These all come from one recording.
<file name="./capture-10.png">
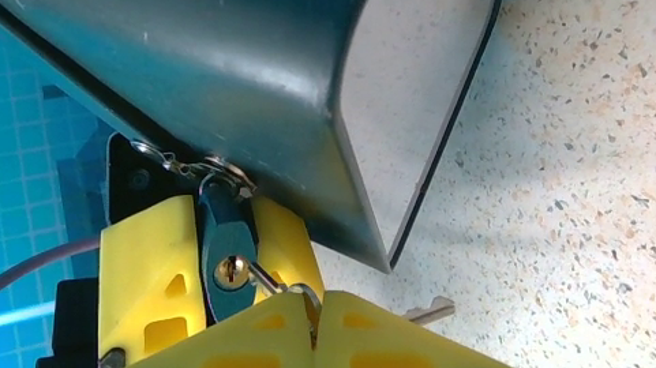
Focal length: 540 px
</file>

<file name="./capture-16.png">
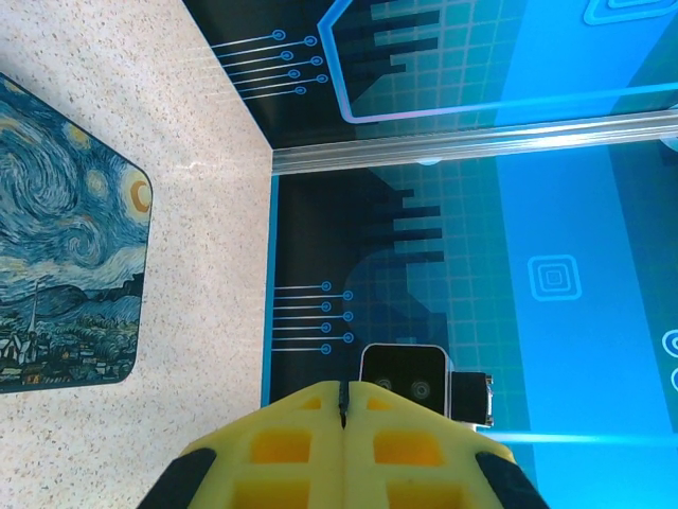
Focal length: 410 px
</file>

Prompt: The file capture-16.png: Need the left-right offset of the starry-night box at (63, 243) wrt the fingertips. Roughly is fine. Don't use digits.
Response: one hundred thirty-five millimetres left

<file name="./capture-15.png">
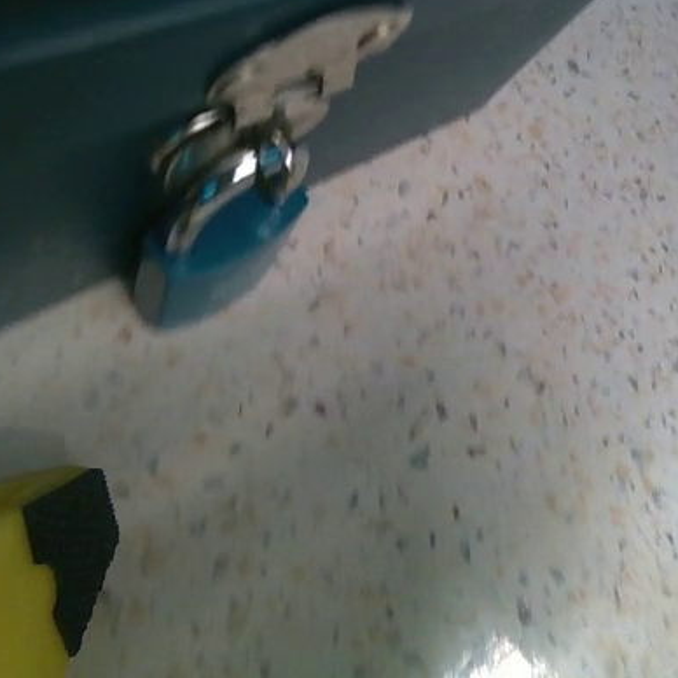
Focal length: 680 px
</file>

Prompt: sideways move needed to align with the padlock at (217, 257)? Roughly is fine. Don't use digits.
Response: thirty millimetres left

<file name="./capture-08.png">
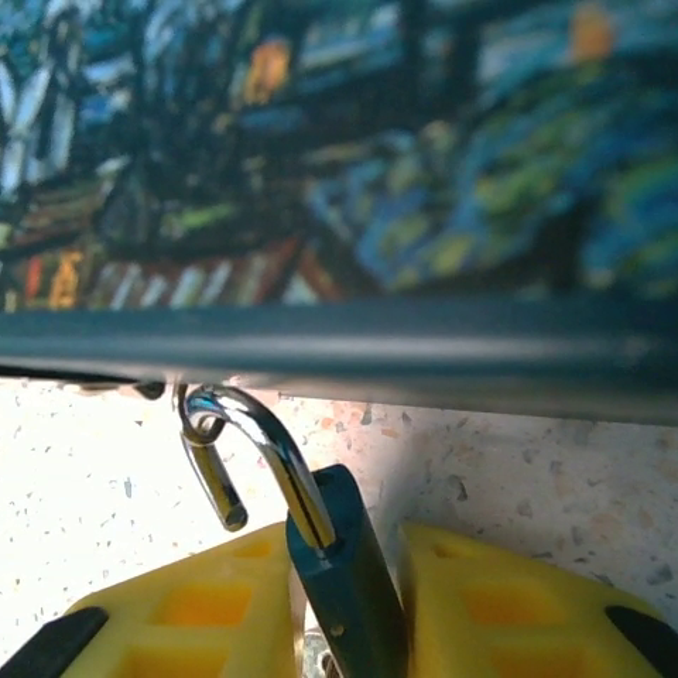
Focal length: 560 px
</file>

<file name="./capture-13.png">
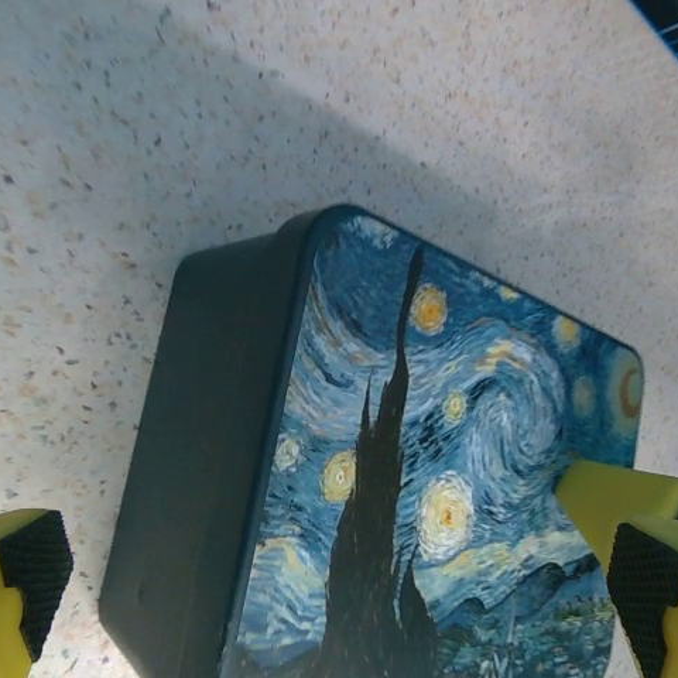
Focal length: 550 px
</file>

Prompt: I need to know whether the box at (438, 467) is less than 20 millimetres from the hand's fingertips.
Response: nope

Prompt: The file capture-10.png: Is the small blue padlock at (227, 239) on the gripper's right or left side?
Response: left

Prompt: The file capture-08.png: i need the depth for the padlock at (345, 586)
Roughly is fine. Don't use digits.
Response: seventy-one millimetres

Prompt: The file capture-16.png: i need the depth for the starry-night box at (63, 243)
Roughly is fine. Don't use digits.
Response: one hundred ninety-five millimetres

